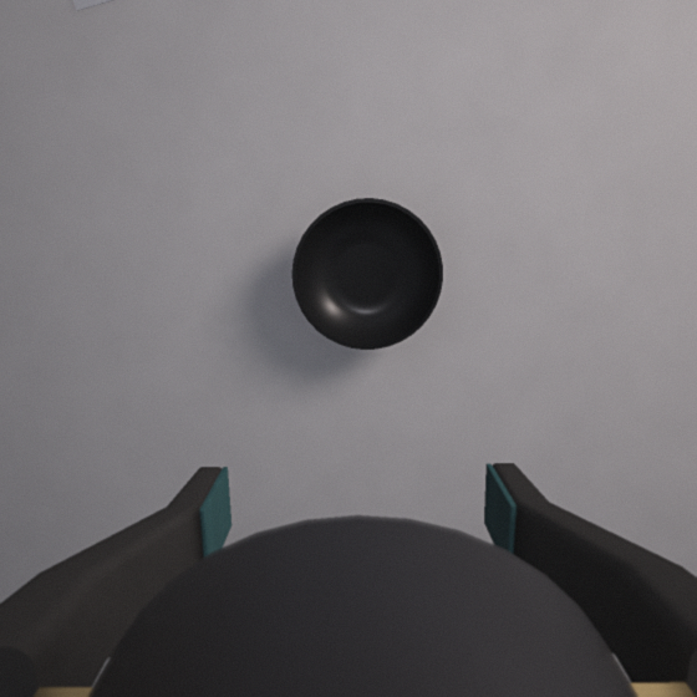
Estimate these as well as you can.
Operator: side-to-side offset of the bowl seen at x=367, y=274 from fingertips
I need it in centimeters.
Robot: Right: 1.1 cm
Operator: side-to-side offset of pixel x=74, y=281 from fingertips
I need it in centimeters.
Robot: Left: 23.9 cm
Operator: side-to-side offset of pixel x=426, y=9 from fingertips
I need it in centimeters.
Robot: Right: 5.3 cm
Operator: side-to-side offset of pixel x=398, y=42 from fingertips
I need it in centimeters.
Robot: Right: 3.3 cm
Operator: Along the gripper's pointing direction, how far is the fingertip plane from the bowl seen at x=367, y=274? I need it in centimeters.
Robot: Approx. 31.3 cm
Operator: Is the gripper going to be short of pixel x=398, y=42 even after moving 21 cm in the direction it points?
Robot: Yes
